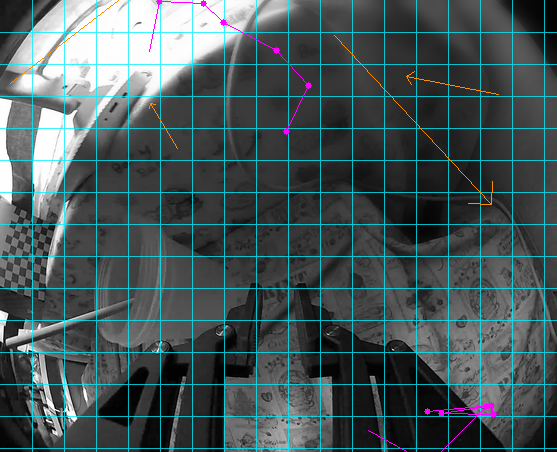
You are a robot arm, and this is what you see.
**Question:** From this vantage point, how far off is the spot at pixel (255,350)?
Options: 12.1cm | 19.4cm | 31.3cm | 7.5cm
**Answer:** 7.5cm

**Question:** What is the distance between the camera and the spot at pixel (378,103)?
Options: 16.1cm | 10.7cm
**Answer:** 10.7cm

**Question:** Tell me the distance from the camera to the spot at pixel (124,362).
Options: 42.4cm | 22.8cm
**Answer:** 22.8cm

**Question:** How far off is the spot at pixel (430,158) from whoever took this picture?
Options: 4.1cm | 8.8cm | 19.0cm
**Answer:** 19.0cm

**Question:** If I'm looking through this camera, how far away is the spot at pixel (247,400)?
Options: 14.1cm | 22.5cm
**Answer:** 14.1cm

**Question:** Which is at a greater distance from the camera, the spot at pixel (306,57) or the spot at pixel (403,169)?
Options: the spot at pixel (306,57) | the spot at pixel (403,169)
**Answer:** the spot at pixel (403,169)

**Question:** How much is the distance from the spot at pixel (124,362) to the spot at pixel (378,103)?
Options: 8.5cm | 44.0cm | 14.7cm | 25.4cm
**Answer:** 44.0cm

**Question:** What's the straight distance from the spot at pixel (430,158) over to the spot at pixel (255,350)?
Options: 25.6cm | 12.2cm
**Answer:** 25.6cm

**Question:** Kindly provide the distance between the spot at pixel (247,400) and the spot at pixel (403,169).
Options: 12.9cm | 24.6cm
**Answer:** 24.6cm

